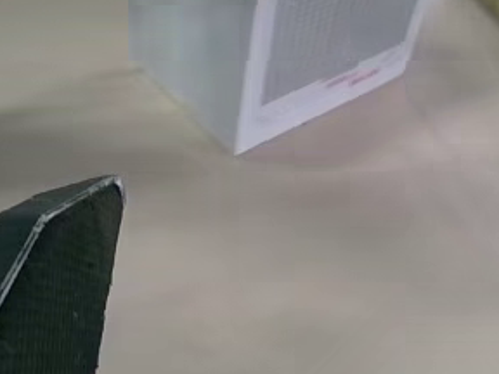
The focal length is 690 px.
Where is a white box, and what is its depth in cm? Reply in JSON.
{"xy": [265, 38], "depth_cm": 36.3}
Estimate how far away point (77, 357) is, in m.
0.082
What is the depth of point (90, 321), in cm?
8.8
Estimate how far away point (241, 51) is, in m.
0.364
